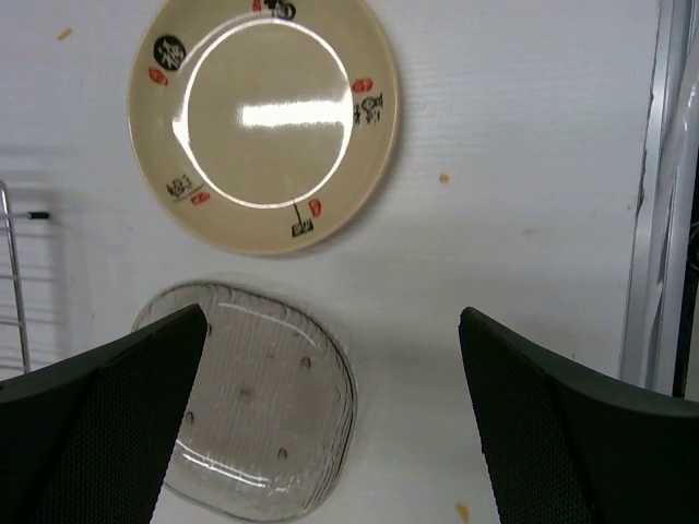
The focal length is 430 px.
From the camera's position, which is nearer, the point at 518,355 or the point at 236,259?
the point at 518,355

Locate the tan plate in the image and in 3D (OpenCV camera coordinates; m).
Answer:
(262,120), at (-0.049, -0.083, 0.240)

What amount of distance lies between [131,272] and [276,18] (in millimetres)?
177

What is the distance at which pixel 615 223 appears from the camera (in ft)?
0.692

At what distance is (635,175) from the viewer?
20.6 cm

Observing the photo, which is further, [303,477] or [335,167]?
[303,477]

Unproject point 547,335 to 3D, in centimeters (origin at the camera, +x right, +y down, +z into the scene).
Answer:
(10.5, 3.6, 22.6)

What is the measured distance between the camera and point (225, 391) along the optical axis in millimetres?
271

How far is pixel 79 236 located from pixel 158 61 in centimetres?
12.5

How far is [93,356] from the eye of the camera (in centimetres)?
9.6

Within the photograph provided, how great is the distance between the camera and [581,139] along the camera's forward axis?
208mm

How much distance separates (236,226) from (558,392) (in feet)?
0.659

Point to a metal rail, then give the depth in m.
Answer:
(653,186), 0.207 m

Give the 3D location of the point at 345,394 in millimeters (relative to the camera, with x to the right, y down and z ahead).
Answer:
(-2, 75, 252)

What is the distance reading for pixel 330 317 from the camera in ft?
0.819

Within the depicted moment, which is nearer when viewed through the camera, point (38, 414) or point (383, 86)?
point (38, 414)

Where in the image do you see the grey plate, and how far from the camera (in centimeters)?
[257, 404], 26.7 centimeters

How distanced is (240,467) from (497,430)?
0.710 feet

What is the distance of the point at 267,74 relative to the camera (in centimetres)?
23.6

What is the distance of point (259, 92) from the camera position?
0.781 feet
